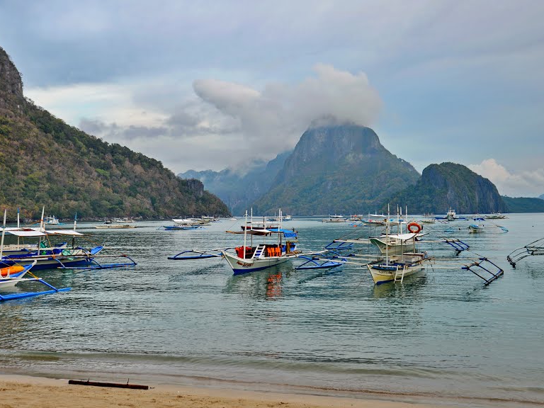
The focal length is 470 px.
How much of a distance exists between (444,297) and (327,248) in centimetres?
3271

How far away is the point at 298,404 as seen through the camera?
37.7 ft

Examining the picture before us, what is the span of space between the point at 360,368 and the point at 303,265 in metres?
28.2

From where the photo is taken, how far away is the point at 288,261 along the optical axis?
4954 centimetres

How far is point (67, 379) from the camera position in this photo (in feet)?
46.2

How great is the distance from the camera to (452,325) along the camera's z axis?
21.6m

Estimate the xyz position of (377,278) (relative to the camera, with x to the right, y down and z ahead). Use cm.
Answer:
(747, 528, 3276)

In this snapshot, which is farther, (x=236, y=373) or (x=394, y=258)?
(x=394, y=258)

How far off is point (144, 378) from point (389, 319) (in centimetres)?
1275

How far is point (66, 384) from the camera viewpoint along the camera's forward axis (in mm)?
13076

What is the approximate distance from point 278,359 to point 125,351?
5854 mm

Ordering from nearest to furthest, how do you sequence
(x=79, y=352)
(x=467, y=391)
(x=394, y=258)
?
1. (x=467, y=391)
2. (x=79, y=352)
3. (x=394, y=258)

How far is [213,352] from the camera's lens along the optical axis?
17522 mm

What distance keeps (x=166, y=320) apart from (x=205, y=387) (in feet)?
33.3

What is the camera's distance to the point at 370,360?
53.6 feet

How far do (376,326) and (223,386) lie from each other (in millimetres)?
9797

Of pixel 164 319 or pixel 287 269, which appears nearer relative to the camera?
pixel 164 319

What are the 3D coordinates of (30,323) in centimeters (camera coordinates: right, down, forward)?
(-1145, 568, 2223)

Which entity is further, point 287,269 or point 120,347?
point 287,269

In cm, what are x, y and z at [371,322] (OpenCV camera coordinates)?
(472, 563, 2203)

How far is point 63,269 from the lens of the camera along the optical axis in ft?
144

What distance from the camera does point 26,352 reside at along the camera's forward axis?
17488mm

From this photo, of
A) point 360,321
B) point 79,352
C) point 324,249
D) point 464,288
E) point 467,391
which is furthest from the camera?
point 324,249
